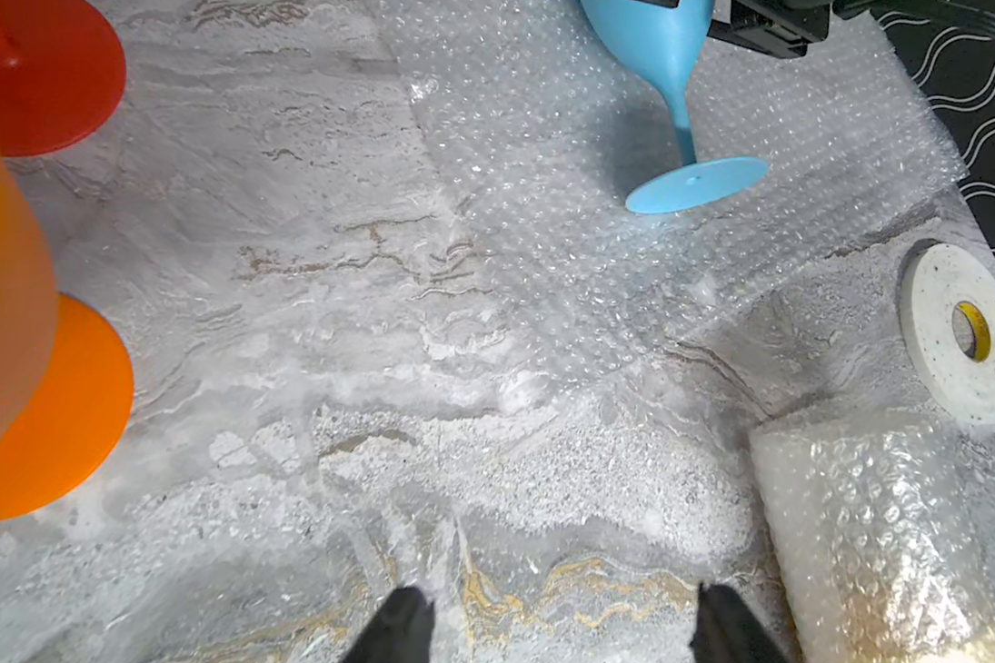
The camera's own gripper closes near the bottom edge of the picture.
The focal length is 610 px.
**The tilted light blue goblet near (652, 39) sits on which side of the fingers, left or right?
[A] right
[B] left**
[A]

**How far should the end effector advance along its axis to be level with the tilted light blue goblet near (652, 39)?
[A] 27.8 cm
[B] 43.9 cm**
[A]

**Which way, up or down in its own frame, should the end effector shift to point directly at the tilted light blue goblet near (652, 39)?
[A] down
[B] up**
[B]

